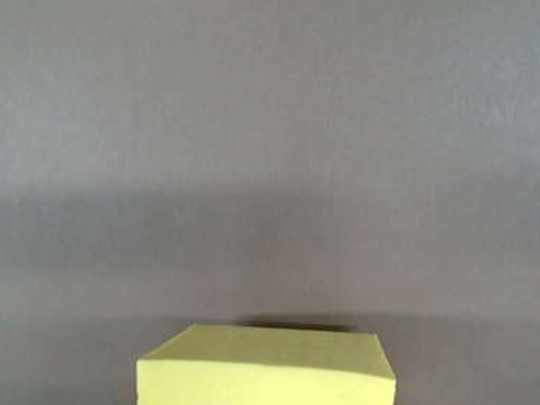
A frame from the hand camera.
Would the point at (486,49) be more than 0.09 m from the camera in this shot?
yes
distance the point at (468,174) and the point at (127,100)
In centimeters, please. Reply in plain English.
A straight line from the point at (468,174) to the point at (127,100) would be 12.6 cm long.
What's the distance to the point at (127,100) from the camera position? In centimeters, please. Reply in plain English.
The point at (127,100) sits 20.8 cm from the camera.
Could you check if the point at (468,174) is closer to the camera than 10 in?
yes
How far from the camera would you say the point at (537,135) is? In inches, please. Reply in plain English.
From where the picture was taken, the point at (537,135) is about 7.4 in away.
